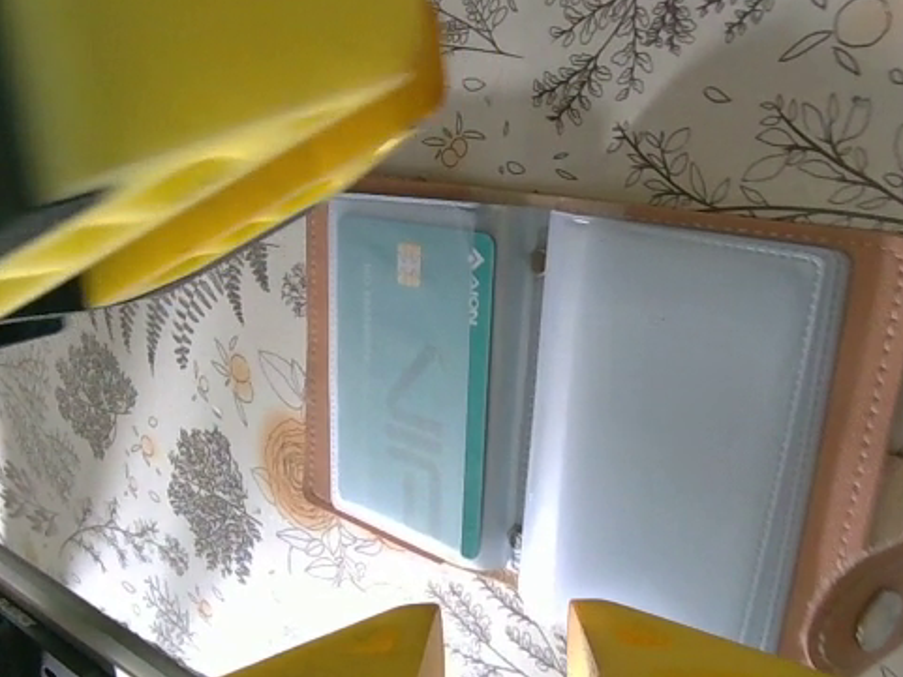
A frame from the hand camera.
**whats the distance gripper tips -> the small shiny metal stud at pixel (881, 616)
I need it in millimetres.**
78 millimetres.

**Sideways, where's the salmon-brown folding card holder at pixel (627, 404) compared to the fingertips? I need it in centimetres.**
Right 2.8 centimetres.

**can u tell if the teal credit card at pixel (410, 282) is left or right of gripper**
Left.

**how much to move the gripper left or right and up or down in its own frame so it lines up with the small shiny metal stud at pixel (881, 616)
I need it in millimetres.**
Right 68 millimetres and down 25 millimetres.

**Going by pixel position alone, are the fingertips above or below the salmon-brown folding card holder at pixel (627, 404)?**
Below.

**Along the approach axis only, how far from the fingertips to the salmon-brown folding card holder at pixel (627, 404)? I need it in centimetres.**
7.1 centimetres.

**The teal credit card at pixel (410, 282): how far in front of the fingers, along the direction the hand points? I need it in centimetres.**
10.9 centimetres.

